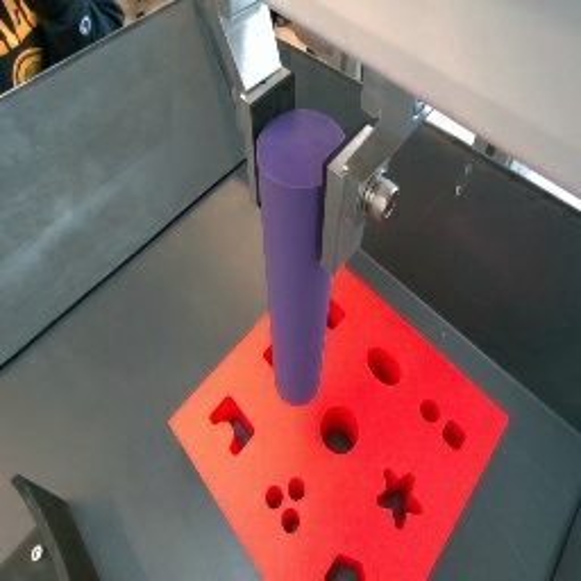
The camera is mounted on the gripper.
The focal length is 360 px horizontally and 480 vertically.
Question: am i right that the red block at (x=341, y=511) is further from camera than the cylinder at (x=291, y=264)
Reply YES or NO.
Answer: YES.

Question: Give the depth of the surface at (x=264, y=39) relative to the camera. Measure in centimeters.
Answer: It's 12.3 cm away.

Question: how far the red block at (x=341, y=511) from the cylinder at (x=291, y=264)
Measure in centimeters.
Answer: About 22.1 cm apart.

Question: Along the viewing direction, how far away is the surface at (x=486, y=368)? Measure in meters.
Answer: That's 0.400 m.

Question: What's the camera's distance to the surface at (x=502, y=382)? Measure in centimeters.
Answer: That's 39.2 cm.

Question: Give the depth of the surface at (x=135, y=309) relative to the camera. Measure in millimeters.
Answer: About 461 mm from the camera.

